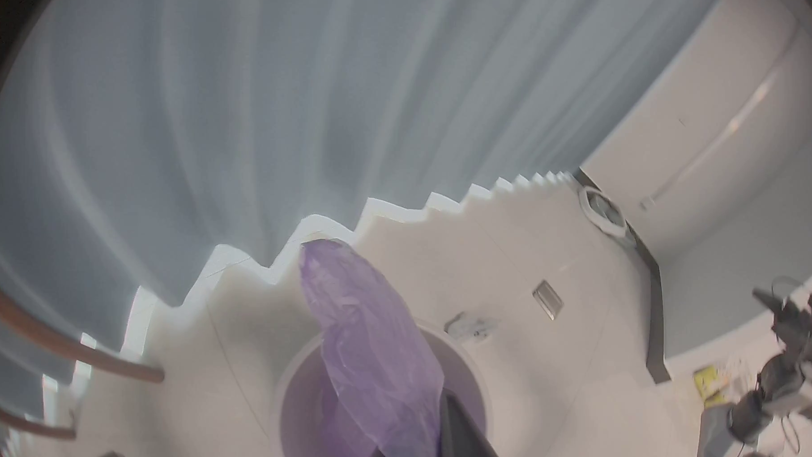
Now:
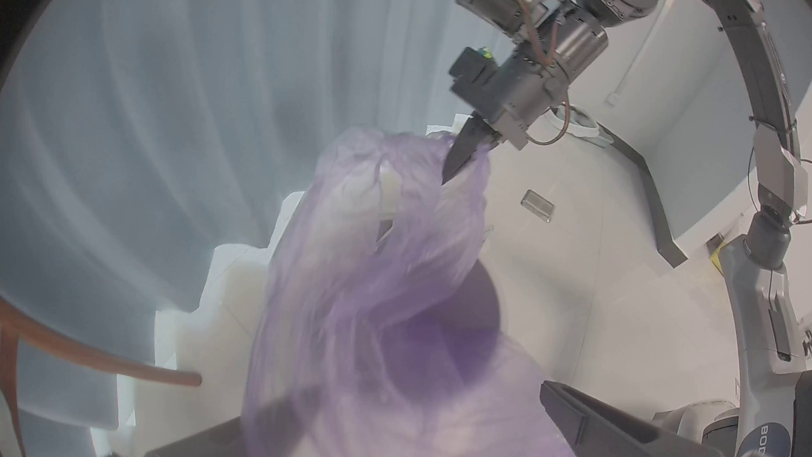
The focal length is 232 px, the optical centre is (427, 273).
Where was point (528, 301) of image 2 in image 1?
[510, 399]
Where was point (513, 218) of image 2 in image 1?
[521, 307]
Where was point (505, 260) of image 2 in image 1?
[501, 350]
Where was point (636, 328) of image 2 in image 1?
[603, 442]
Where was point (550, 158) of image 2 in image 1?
[573, 248]
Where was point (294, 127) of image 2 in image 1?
[337, 155]
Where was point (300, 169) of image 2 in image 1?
[329, 197]
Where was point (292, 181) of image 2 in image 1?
[317, 206]
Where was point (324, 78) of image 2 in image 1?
[386, 118]
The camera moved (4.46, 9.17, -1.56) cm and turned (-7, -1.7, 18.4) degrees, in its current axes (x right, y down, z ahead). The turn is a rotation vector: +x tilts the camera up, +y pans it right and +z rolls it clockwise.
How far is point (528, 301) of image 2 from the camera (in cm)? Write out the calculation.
Same point in image 1: (510, 399)
Lens distortion: too large to triangulate
Depth by eye: about 54.2 cm
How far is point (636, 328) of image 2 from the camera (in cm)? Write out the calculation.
Same point in image 1: (603, 442)
Lens distortion: too large to triangulate
Depth by eye: about 56.6 cm
